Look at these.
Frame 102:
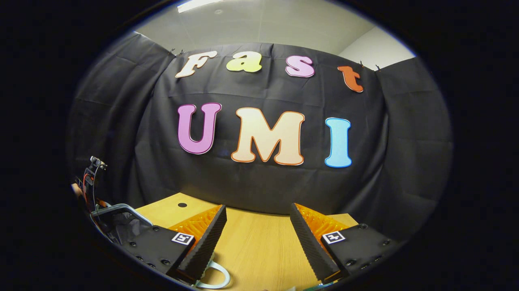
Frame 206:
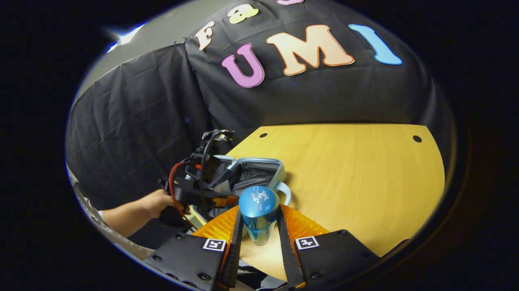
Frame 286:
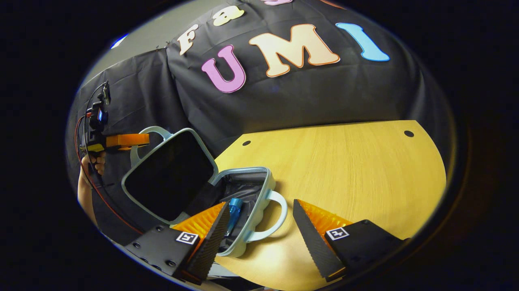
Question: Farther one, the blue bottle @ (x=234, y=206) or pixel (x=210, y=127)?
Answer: pixel (x=210, y=127)

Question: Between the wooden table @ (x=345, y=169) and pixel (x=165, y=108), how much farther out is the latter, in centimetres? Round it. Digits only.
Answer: 36

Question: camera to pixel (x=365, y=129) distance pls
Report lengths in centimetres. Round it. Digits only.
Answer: 47

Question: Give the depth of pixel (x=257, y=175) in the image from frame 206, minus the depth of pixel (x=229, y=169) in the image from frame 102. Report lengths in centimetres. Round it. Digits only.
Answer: -12

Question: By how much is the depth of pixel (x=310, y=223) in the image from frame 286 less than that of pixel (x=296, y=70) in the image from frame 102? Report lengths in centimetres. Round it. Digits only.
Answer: 59

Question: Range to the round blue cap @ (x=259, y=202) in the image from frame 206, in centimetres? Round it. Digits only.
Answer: 11

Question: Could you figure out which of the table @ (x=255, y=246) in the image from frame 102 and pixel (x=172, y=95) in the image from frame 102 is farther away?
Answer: pixel (x=172, y=95) in the image from frame 102

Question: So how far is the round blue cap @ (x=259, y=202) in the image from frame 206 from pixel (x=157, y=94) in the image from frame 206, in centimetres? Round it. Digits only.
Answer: 102

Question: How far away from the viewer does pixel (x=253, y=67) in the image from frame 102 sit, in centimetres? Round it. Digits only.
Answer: 69

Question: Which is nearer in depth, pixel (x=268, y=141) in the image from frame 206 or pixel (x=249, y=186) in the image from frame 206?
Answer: pixel (x=249, y=186) in the image from frame 206

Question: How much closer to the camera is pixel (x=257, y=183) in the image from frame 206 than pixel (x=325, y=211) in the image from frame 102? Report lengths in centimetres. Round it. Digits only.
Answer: 15

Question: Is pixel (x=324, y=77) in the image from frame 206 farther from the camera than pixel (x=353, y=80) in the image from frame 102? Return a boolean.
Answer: False

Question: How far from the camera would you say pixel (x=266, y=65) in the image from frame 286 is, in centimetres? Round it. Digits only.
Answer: 52

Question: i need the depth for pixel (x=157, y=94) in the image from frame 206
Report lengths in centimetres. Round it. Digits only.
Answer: 63

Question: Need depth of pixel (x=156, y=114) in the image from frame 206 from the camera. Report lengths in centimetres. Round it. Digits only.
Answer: 71

